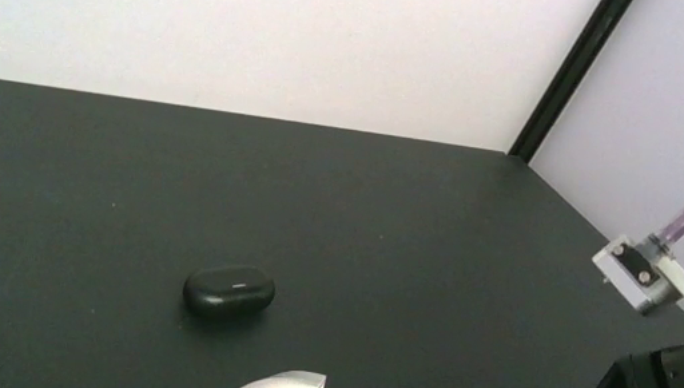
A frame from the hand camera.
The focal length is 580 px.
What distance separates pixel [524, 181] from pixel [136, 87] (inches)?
About 21.1 in apart.
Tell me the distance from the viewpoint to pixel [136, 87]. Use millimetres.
The depth is 635 mm.
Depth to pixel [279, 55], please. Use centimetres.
It's about 68.5 cm away.
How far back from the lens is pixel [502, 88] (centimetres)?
Estimated at 87.4 cm.
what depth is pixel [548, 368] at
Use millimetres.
Pixel [548, 368] sits about 493 mm away.
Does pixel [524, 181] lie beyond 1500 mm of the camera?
No
